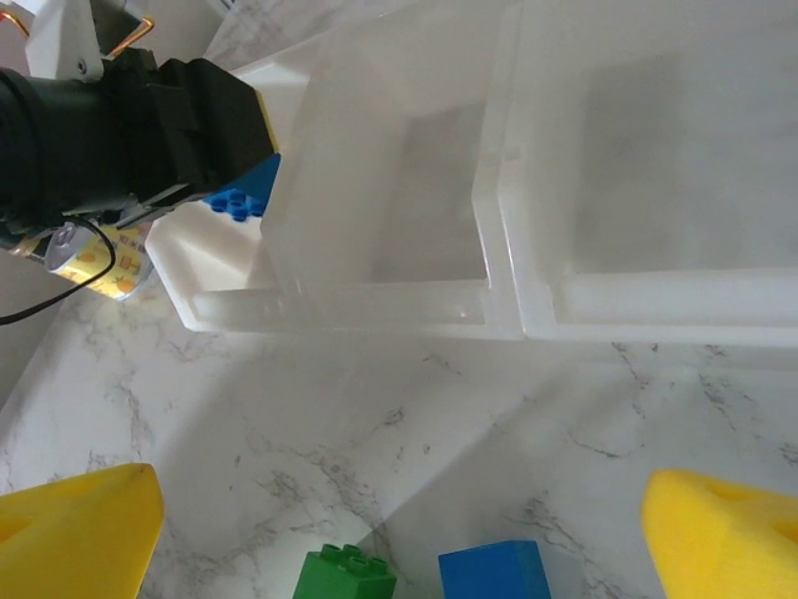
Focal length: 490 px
(1) Scanning the image like a line of English text, which would you come to first, the blue lego at (505, 570) or the green brick at (337, 573)?
Solution: the green brick
(2) Does the blue lego at (505, 570) sit sideways between the green brick at (337, 573) and the image's left edge?
Solution: no
